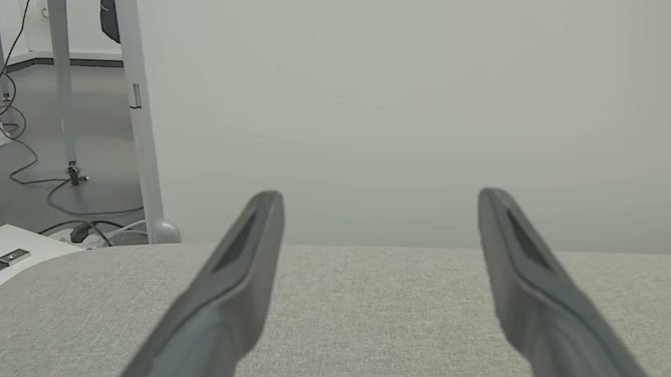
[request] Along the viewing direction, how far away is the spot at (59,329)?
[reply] That's 351 millimetres.
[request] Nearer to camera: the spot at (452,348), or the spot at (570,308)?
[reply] The nearer one is the spot at (570,308).
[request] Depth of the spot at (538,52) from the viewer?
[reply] Depth: 558 millimetres.
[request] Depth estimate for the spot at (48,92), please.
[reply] 2150 millimetres, roughly.
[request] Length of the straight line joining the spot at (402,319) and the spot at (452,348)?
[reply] Straight line: 42 millimetres.
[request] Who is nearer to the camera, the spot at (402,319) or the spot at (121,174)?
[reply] The nearer one is the spot at (402,319).
